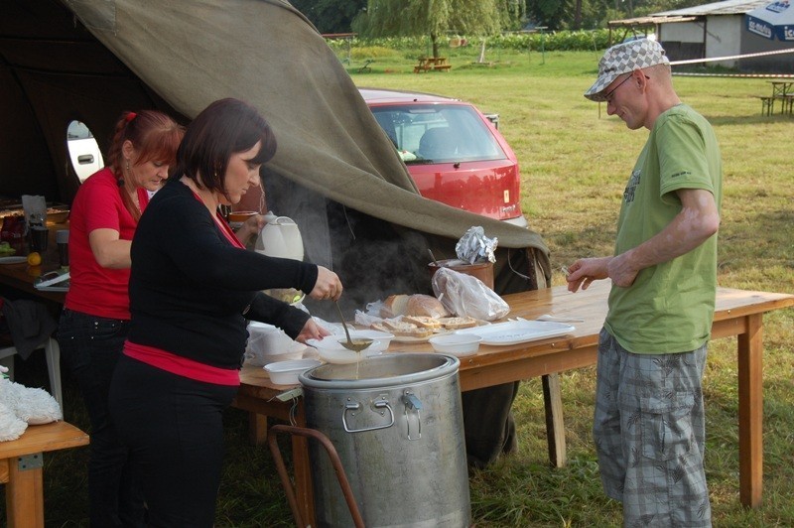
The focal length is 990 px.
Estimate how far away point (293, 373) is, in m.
3.020
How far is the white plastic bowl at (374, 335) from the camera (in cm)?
335.0
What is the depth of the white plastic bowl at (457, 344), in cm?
319.3
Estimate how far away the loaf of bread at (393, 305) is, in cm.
381.9
